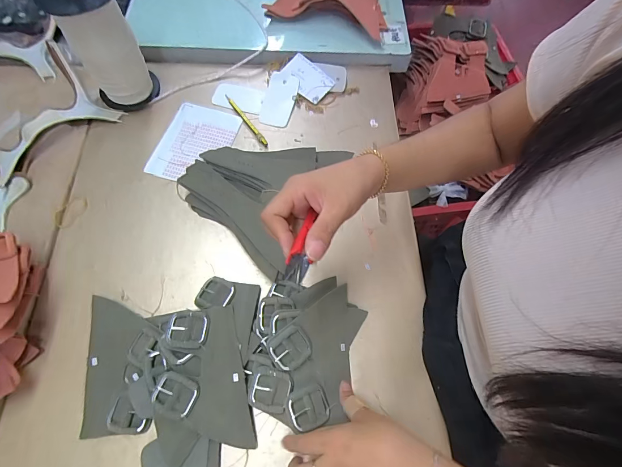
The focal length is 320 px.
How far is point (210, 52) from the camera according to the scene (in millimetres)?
576

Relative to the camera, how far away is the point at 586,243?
0.192 m

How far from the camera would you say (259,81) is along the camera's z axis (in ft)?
1.902

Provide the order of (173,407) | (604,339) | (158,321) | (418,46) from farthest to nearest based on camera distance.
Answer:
(418,46) → (158,321) → (173,407) → (604,339)

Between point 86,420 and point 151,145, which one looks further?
point 151,145

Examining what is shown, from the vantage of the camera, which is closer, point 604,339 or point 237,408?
point 604,339

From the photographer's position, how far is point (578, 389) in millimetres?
176

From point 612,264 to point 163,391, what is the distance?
0.415 metres

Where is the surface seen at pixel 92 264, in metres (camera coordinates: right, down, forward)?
(-0.307, 0.043, 0.449)

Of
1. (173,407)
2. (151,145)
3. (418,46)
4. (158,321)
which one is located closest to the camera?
(173,407)

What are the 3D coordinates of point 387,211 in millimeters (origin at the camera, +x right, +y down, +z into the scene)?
(115, -33, 479)

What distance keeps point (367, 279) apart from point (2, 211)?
0.541m

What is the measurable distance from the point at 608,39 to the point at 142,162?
1.839 ft

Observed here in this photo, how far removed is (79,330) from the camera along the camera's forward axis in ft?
1.351

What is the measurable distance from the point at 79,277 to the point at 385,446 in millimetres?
438

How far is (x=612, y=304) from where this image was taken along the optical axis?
177 millimetres

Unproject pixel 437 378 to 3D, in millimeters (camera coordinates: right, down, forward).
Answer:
(152, 175, 385)

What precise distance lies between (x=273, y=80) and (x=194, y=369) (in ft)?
1.592

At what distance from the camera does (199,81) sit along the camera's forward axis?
1.884 ft

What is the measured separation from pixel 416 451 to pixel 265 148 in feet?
1.473

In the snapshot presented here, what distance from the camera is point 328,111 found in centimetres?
55.5

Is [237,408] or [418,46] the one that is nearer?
[237,408]

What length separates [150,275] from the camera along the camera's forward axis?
1.449ft
